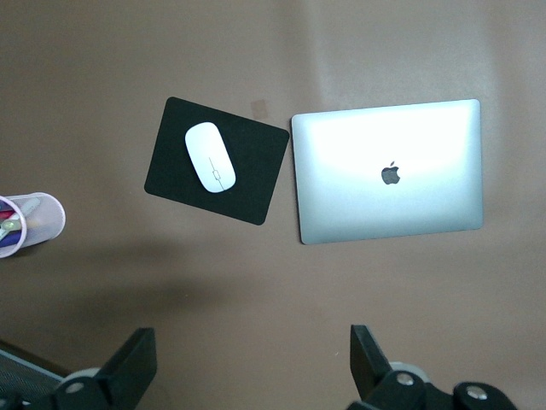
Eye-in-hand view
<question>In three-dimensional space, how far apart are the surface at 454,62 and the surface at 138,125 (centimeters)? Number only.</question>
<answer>51.5</answer>
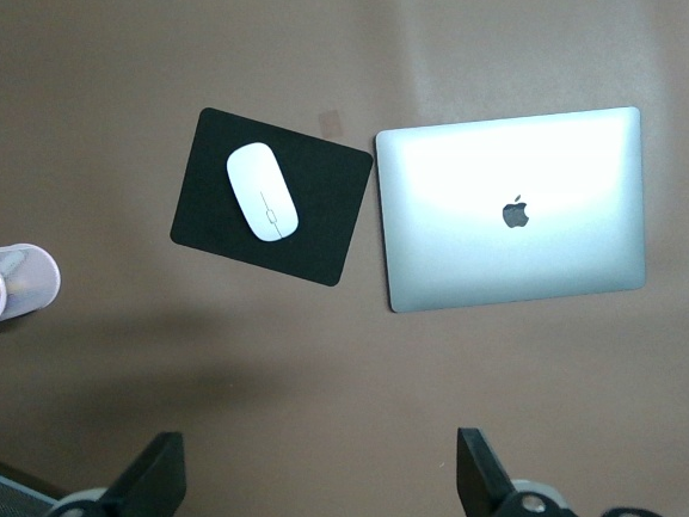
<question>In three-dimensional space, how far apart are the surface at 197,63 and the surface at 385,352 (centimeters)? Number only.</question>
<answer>39.9</answer>
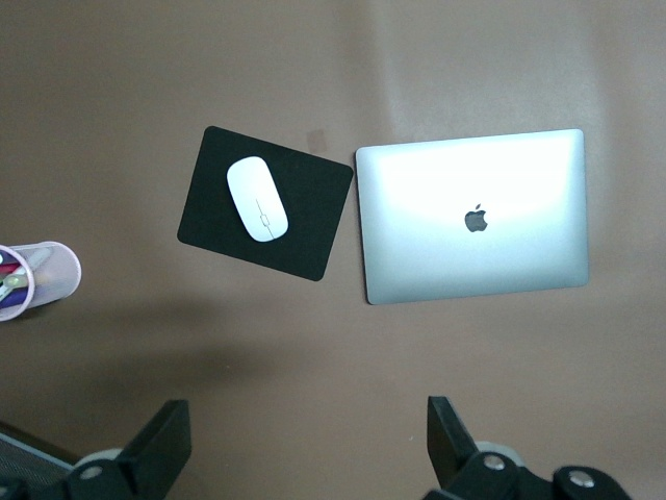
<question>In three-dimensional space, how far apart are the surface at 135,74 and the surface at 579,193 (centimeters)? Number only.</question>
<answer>60.9</answer>
